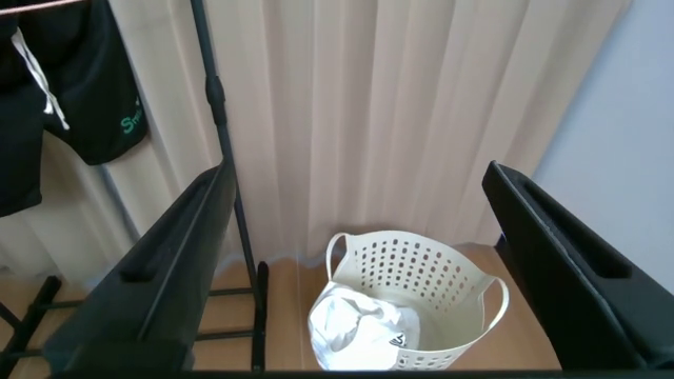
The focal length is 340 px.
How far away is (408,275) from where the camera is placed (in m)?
1.180

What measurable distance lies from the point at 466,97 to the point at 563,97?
0.286 m

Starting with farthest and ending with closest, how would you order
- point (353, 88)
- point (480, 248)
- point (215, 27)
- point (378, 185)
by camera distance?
point (480, 248), point (378, 185), point (353, 88), point (215, 27)

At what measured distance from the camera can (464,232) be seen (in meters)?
1.407

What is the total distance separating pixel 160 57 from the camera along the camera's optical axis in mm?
823

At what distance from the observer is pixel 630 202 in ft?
2.829

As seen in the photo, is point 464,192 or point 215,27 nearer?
point 215,27

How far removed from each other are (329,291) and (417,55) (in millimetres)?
638

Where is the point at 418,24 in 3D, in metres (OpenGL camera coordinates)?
(0.196, 0.402, -0.815)

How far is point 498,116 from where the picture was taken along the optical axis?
1023 mm

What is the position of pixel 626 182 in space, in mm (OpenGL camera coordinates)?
(736, 28, -868)

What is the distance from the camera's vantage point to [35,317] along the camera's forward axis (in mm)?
1151

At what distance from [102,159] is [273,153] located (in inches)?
17.72

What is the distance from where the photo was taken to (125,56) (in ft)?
2.519

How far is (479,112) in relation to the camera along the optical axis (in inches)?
39.70

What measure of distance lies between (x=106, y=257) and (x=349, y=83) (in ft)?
3.579

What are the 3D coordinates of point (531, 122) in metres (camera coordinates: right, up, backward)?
(0.599, 0.217, -1.052)

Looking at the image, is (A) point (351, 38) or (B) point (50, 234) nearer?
(A) point (351, 38)

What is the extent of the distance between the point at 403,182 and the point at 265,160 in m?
0.467

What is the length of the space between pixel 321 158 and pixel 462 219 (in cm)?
65.0

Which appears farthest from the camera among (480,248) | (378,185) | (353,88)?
(480,248)

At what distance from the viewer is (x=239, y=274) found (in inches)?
52.47

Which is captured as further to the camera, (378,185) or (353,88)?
(378,185)
